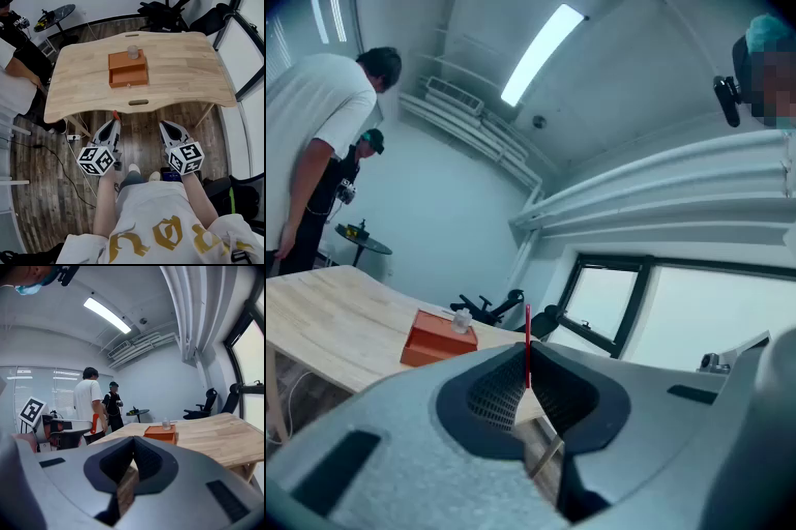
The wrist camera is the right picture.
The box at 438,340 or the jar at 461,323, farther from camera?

jar

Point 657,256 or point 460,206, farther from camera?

point 460,206

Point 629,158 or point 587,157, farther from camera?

point 587,157

